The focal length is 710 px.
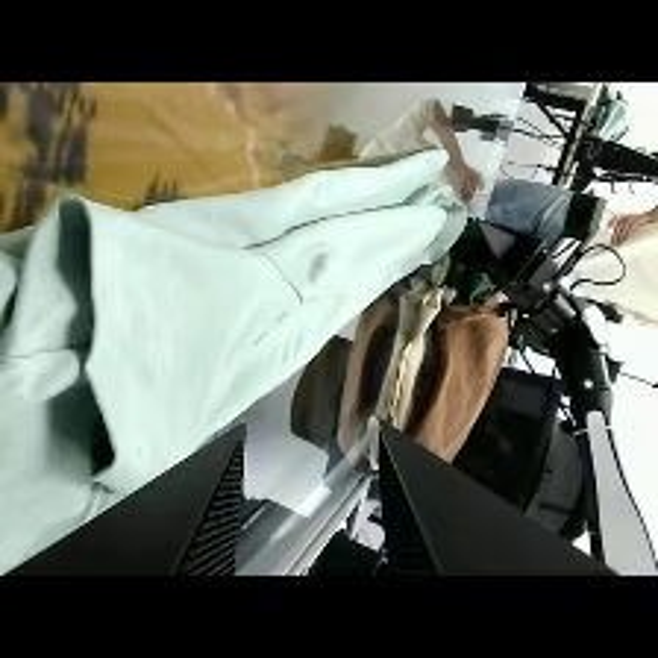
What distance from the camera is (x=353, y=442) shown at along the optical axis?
93.2cm

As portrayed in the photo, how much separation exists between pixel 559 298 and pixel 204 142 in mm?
677

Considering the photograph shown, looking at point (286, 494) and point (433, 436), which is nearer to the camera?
point (286, 494)

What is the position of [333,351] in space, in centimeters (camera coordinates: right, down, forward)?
(2.8, 1.2, 75.4)

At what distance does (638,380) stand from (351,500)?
12.223ft

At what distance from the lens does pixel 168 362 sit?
386 mm

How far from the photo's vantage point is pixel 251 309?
446 mm

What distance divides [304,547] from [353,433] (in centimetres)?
16.7

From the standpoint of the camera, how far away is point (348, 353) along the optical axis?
80.6cm

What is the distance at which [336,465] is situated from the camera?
894 millimetres

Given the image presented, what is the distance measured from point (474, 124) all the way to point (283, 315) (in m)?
0.591

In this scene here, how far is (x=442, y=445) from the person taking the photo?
3.656 feet

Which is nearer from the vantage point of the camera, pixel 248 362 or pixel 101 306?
pixel 101 306

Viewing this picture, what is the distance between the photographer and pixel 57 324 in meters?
0.301

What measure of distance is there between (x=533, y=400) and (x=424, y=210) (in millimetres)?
1182

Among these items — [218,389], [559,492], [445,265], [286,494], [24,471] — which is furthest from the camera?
[559,492]

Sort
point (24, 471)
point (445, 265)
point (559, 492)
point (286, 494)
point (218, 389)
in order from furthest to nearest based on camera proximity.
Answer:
1. point (559, 492)
2. point (445, 265)
3. point (286, 494)
4. point (218, 389)
5. point (24, 471)

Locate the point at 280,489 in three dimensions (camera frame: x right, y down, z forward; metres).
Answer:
(-0.027, 0.153, 0.724)

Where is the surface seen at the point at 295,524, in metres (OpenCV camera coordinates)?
(-0.013, 0.206, 0.787)

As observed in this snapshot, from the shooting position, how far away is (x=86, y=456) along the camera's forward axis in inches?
13.86

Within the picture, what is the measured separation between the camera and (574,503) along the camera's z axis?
5.767 feet

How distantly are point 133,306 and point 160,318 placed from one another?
2.6cm

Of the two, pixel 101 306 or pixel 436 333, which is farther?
pixel 436 333
